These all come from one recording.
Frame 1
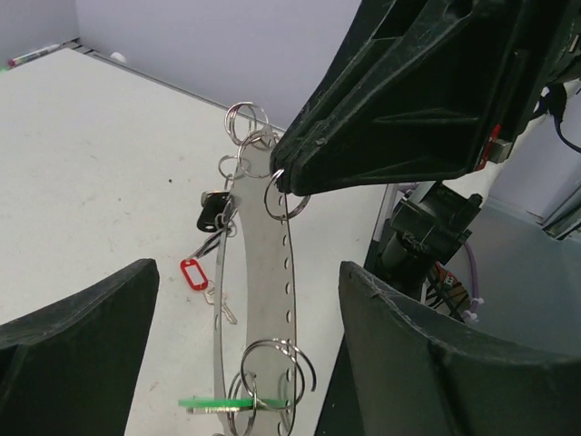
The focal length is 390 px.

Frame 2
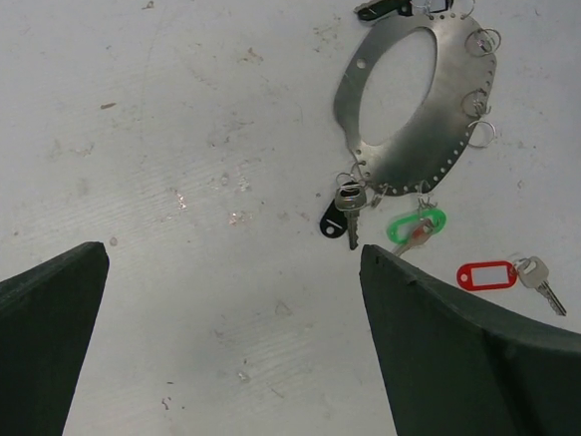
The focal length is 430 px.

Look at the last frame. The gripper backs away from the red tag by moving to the left.
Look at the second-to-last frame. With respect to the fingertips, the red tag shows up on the left side of the frame.
